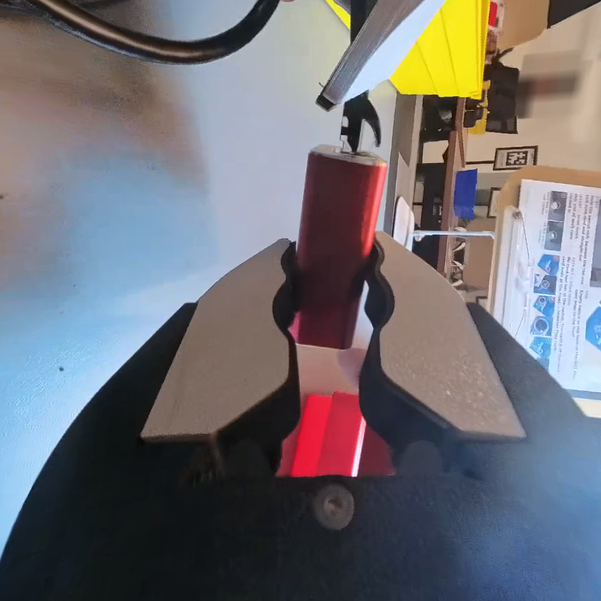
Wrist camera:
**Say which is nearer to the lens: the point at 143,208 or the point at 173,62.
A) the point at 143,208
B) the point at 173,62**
B

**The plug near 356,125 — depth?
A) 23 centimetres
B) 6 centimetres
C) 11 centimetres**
C

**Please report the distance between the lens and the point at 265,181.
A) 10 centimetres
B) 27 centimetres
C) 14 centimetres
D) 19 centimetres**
D

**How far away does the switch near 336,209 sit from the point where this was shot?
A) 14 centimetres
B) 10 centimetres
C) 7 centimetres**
B

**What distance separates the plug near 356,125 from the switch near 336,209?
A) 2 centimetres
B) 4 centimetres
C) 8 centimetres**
B

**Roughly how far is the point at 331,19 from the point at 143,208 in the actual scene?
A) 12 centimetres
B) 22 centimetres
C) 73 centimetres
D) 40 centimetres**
B

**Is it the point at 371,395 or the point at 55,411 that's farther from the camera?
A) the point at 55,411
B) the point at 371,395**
A

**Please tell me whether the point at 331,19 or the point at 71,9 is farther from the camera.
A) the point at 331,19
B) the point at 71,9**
A

